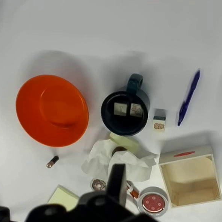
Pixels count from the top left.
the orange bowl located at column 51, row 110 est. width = 0.183 meters
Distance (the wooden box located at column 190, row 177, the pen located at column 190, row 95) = 0.226 meters
